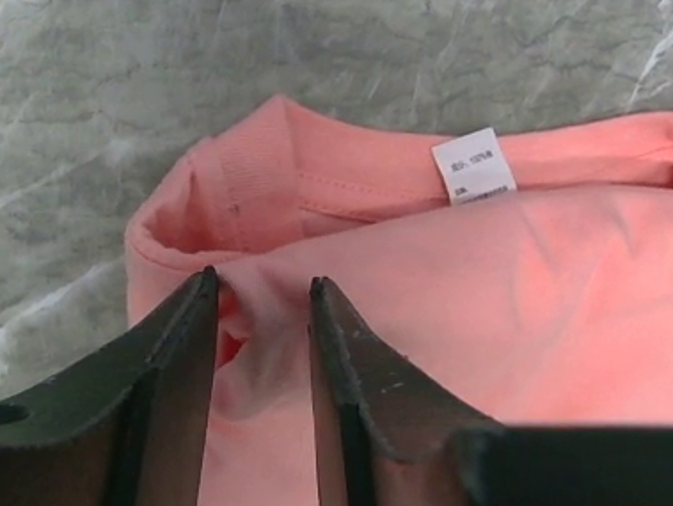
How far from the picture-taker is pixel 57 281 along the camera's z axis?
181mm

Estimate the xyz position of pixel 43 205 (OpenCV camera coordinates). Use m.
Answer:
(-0.075, -0.012, 0.173)

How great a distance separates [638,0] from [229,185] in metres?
0.151

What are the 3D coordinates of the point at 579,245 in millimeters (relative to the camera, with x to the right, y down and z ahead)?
(72, -2, 211)

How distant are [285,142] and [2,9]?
0.076 metres

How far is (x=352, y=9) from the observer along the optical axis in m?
0.189

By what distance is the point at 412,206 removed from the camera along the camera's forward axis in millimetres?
209

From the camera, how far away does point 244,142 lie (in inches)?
6.99

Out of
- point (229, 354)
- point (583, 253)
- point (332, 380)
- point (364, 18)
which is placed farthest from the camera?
point (583, 253)

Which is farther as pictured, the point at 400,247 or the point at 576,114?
the point at 576,114

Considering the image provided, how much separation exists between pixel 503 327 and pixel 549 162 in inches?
2.34

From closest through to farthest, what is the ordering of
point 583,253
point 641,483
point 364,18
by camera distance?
point 641,483 < point 364,18 < point 583,253

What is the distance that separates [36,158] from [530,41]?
14.9cm

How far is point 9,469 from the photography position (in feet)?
0.145

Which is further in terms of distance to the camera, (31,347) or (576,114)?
(576,114)

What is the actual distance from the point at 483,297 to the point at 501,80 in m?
0.069

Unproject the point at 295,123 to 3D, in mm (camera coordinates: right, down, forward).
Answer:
(-11, -36, 191)

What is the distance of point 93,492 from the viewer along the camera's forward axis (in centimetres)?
6.0

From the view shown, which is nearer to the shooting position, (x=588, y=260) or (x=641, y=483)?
(x=641, y=483)

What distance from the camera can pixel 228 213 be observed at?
17.8 cm

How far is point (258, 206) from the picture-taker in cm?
18.2

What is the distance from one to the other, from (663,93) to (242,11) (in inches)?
6.06

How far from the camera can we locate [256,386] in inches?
6.82
